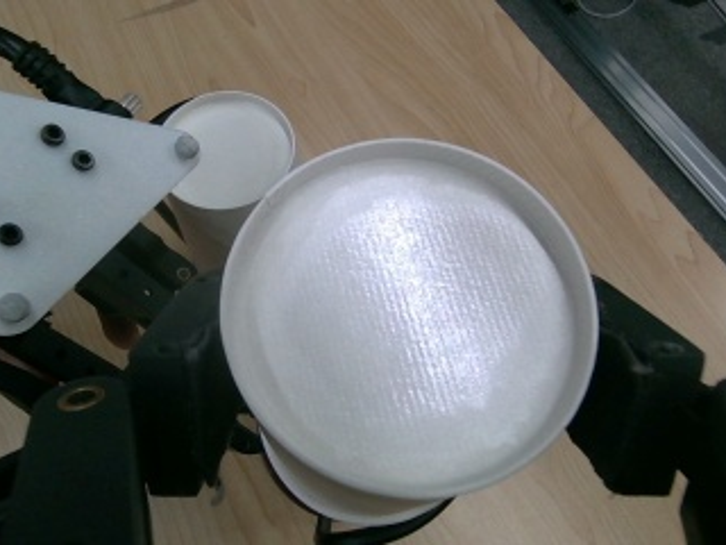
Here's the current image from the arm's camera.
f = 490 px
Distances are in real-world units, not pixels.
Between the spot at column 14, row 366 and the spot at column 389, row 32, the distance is 37.2 centimetres.
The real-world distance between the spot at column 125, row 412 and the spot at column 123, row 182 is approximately 6.4 centimetres.
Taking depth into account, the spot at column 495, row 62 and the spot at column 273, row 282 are 38.6 centimetres apart.
